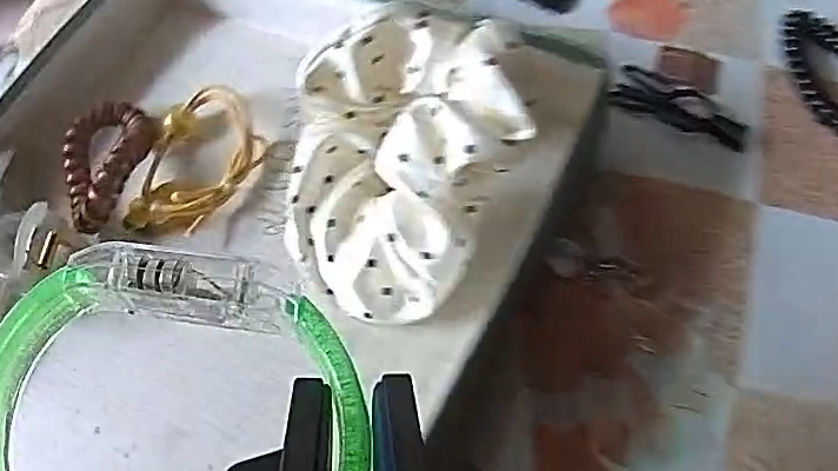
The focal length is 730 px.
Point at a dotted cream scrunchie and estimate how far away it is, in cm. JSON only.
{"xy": [412, 108], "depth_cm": 19.8}
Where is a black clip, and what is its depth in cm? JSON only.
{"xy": [642, 92], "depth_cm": 24.5}
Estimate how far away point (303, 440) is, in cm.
10.2
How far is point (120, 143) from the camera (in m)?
0.252
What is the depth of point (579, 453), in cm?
19.0
